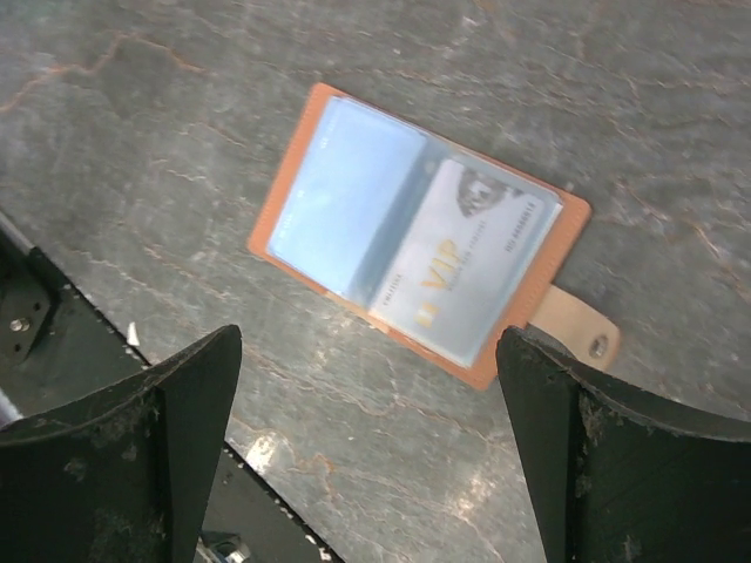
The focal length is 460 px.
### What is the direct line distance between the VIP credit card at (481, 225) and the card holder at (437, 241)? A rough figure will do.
~2 cm

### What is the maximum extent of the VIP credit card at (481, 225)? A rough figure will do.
~9 cm

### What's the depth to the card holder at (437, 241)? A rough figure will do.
~23 cm

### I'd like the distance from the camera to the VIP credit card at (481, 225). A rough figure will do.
~22 cm

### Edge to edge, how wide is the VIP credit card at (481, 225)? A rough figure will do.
~6 cm

